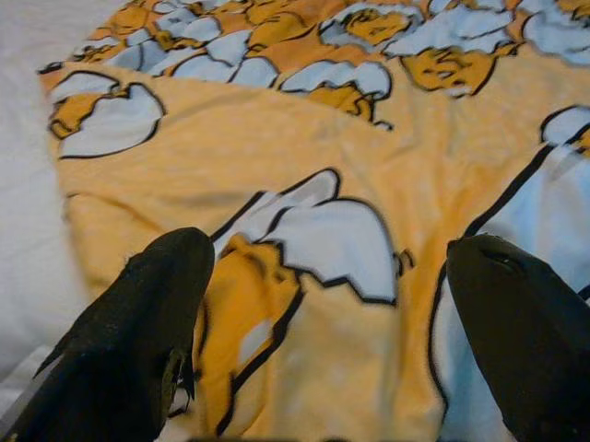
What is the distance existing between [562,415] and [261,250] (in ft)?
0.704

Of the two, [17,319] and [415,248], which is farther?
[17,319]

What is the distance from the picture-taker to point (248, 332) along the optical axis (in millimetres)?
231

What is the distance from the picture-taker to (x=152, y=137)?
1.303 feet

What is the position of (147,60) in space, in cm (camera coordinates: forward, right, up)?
(56.6, -22.9, 24.8)

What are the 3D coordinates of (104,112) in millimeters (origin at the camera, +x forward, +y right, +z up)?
(441, -229, 131)

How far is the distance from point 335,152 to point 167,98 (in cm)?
22.4

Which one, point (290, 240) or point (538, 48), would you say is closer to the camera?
point (290, 240)

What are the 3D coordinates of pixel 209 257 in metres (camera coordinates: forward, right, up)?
(0.105, -0.025, -0.010)

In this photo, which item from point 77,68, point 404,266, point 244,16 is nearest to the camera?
point 404,266

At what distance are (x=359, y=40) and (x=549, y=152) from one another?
397 mm

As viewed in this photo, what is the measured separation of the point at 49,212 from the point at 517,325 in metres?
0.426

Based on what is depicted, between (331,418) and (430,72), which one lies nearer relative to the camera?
(331,418)

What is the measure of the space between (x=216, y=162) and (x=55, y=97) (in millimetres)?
290

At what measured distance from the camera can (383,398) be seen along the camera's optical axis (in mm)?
212

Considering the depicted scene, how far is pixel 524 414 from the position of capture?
0.227 ft

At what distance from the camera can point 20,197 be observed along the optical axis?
399 millimetres

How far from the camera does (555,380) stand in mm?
62

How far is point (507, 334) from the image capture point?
0.245 feet

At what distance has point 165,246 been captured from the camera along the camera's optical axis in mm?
85

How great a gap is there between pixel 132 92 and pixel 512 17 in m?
0.544

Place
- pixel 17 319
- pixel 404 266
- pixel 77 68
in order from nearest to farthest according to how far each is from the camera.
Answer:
pixel 404 266 < pixel 17 319 < pixel 77 68

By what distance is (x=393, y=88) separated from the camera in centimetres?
43.8
